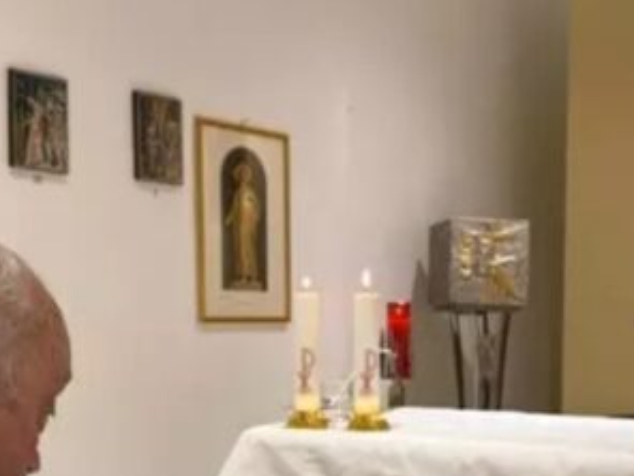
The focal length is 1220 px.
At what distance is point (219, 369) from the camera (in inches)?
140

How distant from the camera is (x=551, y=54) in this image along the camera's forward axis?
17.5ft

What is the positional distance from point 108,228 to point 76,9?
540 mm

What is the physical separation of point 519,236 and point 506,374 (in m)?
0.79

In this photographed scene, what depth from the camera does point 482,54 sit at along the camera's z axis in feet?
16.1

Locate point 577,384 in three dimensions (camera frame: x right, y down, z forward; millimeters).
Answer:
(987, 554, 4545)

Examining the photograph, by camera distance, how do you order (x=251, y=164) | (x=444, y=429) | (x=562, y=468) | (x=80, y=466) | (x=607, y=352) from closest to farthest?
(x=562, y=468)
(x=444, y=429)
(x=80, y=466)
(x=251, y=164)
(x=607, y=352)

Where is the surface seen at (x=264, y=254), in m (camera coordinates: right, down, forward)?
(-0.16, 0.05, 3.73)

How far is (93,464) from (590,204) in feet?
7.52

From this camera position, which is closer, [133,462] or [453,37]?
[133,462]

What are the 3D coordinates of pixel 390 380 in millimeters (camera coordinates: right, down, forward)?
(187, 360, 3067)

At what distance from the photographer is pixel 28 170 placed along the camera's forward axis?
2.98 metres

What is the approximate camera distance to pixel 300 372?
257cm

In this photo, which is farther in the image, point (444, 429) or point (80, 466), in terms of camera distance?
point (80, 466)

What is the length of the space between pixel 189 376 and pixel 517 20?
2.43m

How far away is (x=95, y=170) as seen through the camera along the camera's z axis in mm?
3166

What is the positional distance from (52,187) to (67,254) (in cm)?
17

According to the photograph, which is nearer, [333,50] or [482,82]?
[333,50]

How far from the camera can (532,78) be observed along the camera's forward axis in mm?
5219

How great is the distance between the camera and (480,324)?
15.6 feet

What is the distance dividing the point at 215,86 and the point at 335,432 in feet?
4.73

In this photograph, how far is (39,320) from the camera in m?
1.16

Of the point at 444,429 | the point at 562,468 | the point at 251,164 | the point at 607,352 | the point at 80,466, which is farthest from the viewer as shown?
the point at 607,352
